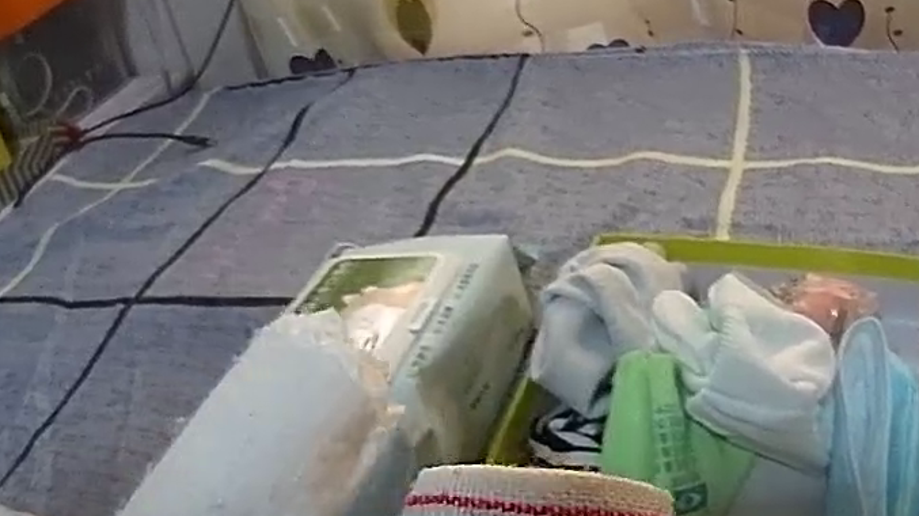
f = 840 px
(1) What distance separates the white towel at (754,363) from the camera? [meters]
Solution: 0.25 meters
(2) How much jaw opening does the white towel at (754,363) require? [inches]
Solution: 2 inches
